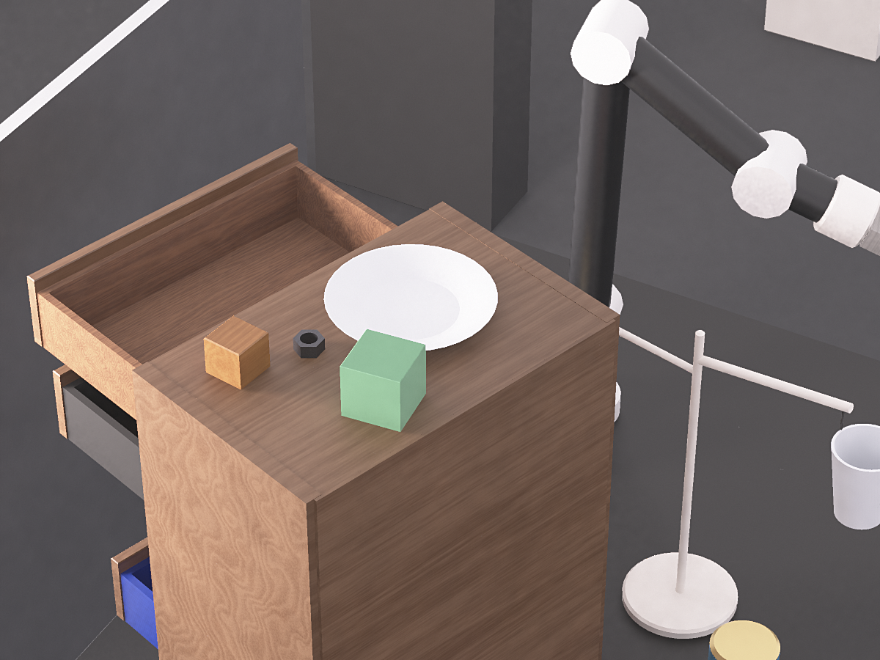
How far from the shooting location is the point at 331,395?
245.0 cm

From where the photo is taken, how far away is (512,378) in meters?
2.468

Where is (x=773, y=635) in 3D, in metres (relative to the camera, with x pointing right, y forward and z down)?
(0.351, 2.814, 0.321)

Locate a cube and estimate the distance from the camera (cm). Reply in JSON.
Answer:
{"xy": [237, 352], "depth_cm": 243.2}

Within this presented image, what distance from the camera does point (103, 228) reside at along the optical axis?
3.230 m

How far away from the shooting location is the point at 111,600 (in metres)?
3.549

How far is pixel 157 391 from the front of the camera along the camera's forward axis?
8.064 feet

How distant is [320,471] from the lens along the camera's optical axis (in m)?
2.368

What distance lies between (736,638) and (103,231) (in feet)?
3.098

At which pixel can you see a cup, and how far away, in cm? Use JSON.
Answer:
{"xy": [856, 476], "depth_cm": 267.7}

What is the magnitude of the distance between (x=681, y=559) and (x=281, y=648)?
2.066 ft

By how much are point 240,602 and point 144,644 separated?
18.44 inches

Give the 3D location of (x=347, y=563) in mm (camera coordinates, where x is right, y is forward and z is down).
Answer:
(-83, 2417, 211)

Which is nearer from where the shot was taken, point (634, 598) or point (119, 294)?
point (119, 294)

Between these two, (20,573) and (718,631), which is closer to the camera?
(718,631)

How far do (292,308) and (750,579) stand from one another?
0.756m

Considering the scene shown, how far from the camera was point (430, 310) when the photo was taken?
2541 mm

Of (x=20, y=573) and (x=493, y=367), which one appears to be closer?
(x=493, y=367)

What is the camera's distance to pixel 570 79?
17.023 ft
